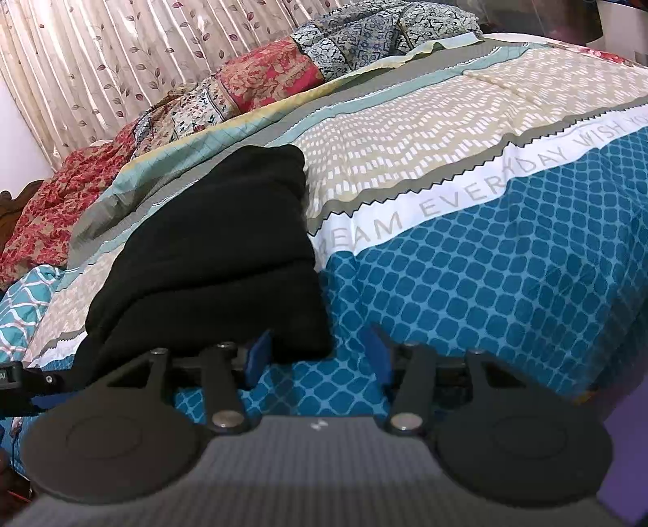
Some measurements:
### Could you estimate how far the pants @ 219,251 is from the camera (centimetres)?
~17.6 centimetres.

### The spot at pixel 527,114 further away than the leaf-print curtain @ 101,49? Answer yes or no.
No.

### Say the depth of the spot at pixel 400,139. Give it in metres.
~0.291 metres.

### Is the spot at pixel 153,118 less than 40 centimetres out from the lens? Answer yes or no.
No.

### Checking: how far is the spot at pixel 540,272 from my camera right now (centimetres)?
~12.3 centimetres.

